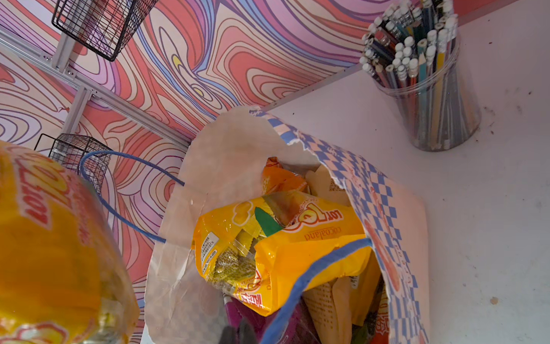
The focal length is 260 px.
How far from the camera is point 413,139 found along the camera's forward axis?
413mm

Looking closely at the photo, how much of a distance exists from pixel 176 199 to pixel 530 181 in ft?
1.41

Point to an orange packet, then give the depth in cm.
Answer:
(277, 178), 37.2 cm

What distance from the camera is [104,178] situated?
74.5cm

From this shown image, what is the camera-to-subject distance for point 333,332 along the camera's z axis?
28.5 centimetres

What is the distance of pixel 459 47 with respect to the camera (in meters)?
0.30

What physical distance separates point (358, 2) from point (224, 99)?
399 mm

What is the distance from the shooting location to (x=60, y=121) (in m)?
0.68

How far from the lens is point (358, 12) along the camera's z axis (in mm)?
511

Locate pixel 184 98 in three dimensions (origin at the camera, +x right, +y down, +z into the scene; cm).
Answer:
(-28.8, -21.2, 77.7)

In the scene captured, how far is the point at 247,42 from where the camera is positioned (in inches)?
23.00

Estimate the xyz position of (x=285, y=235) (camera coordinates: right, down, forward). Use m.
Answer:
(0.008, 0.060, 0.256)

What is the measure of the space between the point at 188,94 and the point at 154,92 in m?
0.12

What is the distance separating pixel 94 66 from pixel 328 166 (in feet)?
2.70

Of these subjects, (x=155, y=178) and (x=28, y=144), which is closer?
(x=28, y=144)

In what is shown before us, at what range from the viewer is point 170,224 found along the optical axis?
0.35 meters

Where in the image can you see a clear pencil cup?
(424, 83)

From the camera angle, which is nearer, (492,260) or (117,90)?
(492,260)

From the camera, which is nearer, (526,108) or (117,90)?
(526,108)
